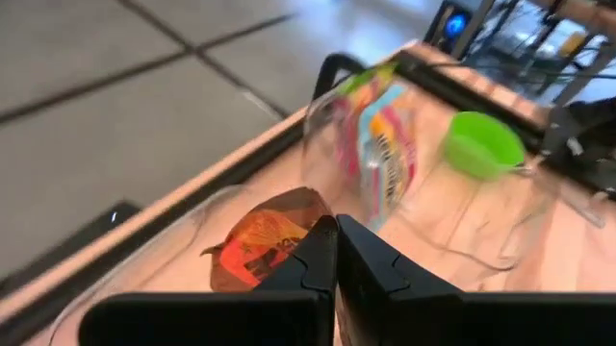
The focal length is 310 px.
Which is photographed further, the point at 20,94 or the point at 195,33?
the point at 195,33

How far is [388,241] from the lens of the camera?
38.7cm

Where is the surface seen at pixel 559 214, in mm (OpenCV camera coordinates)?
(385, 59, 475)

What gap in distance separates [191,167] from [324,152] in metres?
1.19

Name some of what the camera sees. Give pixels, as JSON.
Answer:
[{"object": "small orange-brown food packet", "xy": [262, 247]}]

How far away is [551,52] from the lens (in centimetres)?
247.6

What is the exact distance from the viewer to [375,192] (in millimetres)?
368

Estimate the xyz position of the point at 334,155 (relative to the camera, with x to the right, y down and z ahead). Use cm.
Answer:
(3.6, -3.1, 46.2)

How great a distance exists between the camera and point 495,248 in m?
0.41

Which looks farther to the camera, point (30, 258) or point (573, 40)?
point (573, 40)

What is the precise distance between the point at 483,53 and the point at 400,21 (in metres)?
1.03

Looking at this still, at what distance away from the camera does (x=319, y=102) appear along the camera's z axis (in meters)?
0.38

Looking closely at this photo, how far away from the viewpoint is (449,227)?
0.42 m

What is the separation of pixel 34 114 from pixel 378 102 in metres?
1.85

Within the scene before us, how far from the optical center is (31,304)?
25.9 centimetres

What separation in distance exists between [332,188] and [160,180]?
1.23 metres

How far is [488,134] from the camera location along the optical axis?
20.07 inches

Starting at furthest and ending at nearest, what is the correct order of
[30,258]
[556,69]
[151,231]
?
[556,69]
[30,258]
[151,231]
